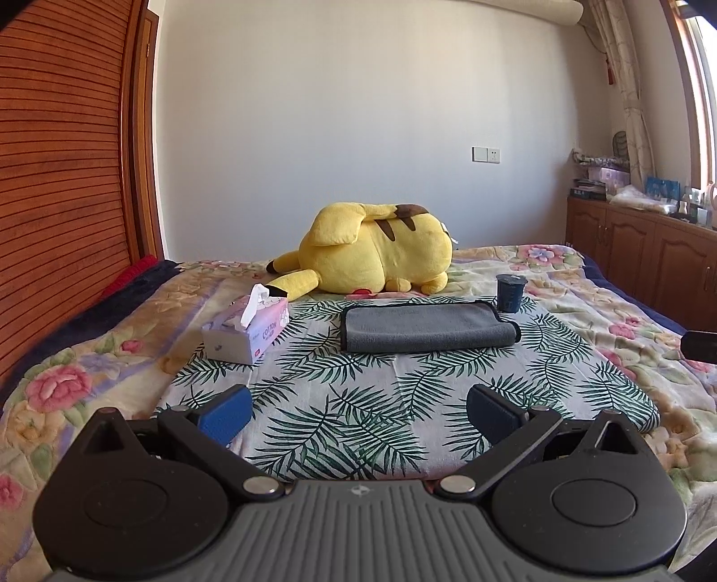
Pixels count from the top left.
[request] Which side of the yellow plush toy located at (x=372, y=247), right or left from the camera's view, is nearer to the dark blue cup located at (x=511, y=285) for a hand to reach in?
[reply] right
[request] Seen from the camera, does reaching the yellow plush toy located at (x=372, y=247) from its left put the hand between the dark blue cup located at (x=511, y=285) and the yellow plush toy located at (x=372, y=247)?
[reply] no
